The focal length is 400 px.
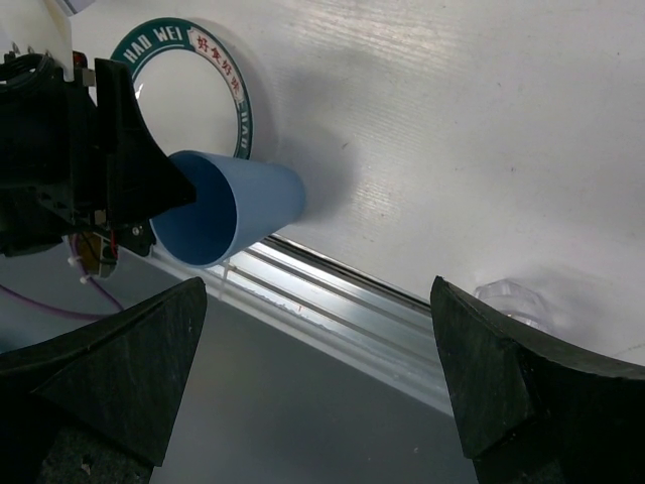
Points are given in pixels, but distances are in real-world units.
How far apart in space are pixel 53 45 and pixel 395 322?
13.15 inches

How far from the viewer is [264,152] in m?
0.40

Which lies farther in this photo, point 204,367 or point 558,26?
point 204,367

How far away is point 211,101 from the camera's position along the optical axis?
40.4cm

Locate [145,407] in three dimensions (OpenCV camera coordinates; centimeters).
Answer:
(-4.9, 4.5, 10.4)

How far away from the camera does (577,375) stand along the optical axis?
63 millimetres

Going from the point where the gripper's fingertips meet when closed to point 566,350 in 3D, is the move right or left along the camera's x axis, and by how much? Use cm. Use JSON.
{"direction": "right", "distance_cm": 5.5}

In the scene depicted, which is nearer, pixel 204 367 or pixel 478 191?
pixel 478 191

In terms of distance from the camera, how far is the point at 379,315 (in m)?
0.40

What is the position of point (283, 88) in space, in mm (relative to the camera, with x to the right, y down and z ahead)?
(-45, -146, 379)

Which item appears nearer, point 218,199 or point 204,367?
point 218,199

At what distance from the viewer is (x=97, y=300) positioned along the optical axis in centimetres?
55.2

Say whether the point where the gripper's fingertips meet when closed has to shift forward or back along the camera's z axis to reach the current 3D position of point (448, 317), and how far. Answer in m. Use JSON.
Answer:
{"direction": "back", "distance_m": 0.022}

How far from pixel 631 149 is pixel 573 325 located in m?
0.15

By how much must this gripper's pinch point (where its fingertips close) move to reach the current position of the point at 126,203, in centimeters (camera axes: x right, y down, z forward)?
(-12.8, -4.3, 10.8)

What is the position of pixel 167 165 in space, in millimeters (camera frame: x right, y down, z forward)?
(-117, -53, 282)

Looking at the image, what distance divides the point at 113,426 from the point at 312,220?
31.9 cm

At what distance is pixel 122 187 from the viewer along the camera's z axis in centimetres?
24.9

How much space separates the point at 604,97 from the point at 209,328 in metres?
0.45

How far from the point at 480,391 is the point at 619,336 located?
30.1 cm

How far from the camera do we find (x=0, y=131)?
19.7cm

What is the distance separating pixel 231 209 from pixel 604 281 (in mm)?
324

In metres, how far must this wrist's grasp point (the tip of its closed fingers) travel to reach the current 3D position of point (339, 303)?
0.26

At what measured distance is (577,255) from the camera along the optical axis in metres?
0.32

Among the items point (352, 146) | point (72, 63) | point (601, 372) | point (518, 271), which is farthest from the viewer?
point (352, 146)

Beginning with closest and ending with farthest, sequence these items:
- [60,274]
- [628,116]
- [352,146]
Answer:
[628,116], [352,146], [60,274]

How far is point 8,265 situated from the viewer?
2.006 ft
